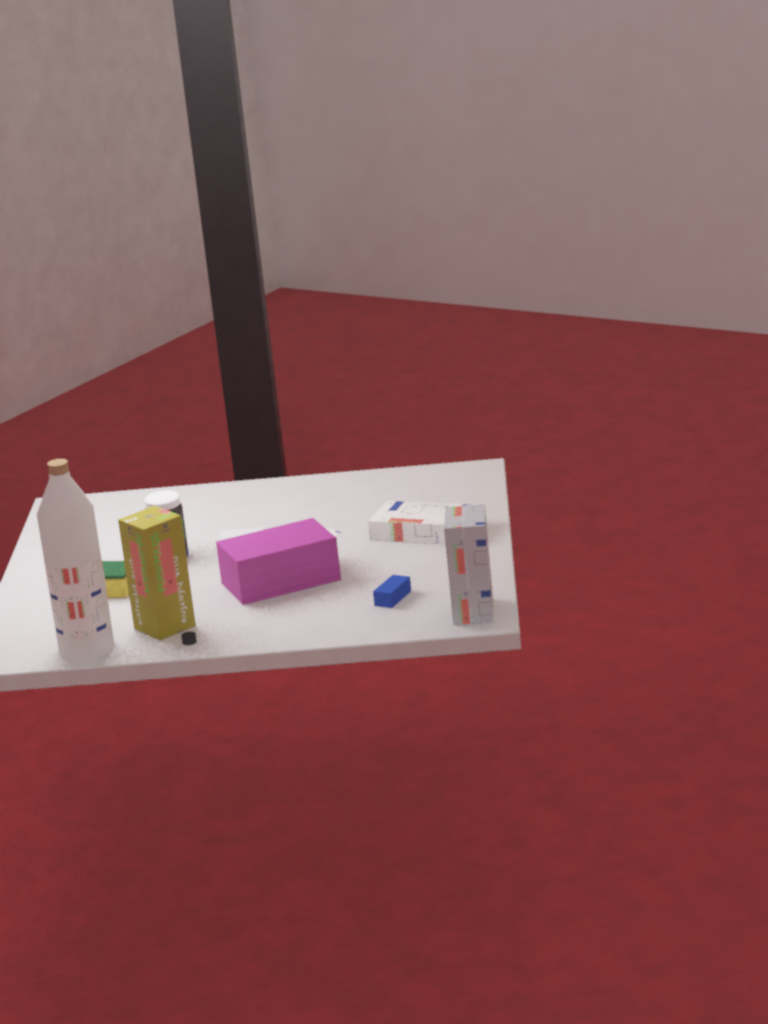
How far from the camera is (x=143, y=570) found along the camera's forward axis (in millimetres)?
3683

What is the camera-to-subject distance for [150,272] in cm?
719.2

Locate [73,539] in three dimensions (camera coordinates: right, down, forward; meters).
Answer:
(-0.470, 0.042, 3.602)

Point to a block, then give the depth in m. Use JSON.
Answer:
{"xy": [392, 591], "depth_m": 3.739}

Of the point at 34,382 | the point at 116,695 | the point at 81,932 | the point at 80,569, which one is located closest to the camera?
the point at 80,569

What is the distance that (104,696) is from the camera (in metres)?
4.987

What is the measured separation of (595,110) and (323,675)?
8.249 feet

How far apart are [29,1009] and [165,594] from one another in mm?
757

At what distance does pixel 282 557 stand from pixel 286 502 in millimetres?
416

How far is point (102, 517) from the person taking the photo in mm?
4237

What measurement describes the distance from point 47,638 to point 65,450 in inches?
107.99

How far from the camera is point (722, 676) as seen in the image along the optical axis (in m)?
4.791

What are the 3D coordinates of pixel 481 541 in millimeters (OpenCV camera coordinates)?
(148, 45, 3605)

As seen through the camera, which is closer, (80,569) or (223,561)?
(80,569)

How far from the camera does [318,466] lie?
242.21 inches

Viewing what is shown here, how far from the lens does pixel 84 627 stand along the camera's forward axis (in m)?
3.654

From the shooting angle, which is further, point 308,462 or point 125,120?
point 125,120

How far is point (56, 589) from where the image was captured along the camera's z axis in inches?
143.24
